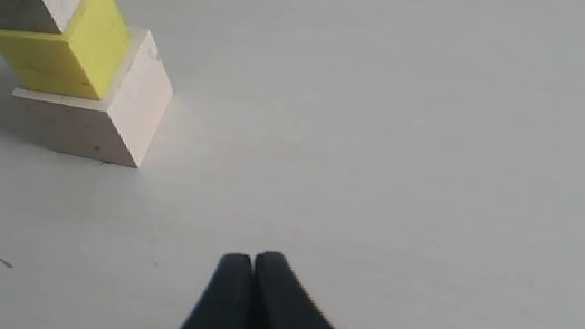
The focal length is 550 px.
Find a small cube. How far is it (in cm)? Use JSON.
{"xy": [112, 129], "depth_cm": 40.5}
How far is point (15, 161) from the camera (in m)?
0.470
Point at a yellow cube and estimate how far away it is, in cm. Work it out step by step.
Pixel: (73, 63)
Edge pixels: (17, 75), (125, 24)
Span in pixels = √((125 - 17)² + (75 - 24)²) = 119 px
Real span ≈ 8.3 cm
Depth = focal length · real span / span in pixels = 550 · 8.3 / 119 = 38.4 cm
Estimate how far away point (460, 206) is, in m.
0.398
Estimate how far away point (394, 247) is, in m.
0.388
